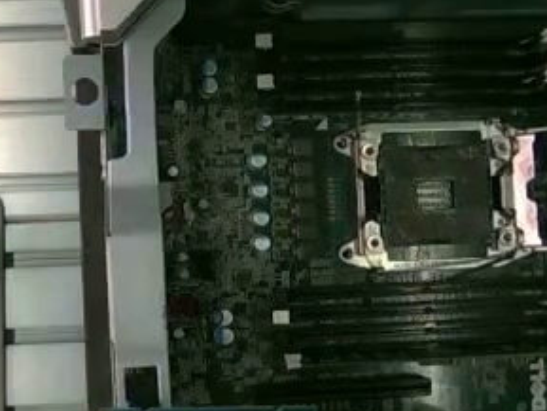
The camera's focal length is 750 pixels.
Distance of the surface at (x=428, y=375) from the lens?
About 39.5 cm from the camera.
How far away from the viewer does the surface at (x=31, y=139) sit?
It's about 37.9 cm away.
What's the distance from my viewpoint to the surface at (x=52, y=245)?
The camera is 37.8 cm from the surface at (x=52, y=245).
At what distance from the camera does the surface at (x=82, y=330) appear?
That's 37.8 cm.
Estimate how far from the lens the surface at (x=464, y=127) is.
Somewhere near 40.5 cm.
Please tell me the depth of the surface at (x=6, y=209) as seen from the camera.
About 37.5 cm.
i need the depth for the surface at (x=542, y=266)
Its depth is about 41.1 cm.
